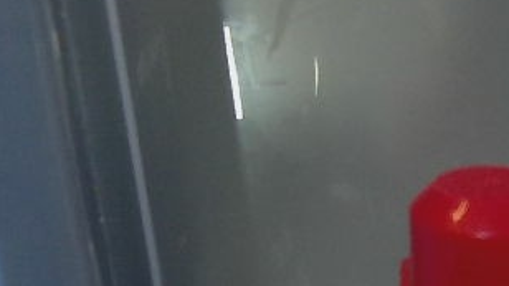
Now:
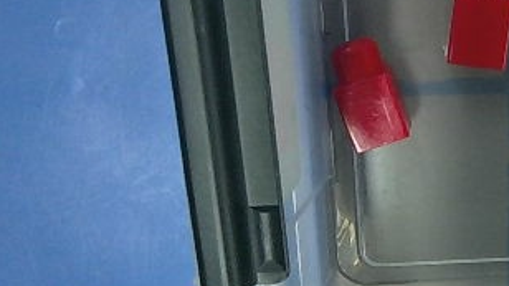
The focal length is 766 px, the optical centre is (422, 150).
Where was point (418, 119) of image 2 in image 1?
out of view
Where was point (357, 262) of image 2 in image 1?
out of view
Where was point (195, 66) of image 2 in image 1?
out of view
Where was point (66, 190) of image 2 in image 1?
out of view
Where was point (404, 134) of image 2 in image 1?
out of view
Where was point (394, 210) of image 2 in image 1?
out of view
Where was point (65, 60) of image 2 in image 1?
out of view
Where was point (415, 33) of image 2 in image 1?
out of view
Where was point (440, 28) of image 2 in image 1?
out of view
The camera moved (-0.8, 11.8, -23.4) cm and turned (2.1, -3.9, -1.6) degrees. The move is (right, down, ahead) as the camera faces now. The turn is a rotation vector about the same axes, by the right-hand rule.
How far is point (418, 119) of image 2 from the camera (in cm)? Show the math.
In image 1: out of view, so can't triangulate
Estimated depth: about 43.8 cm
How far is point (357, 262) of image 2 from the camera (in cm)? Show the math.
In image 1: out of view, so can't triangulate
Estimated depth: about 45.7 cm
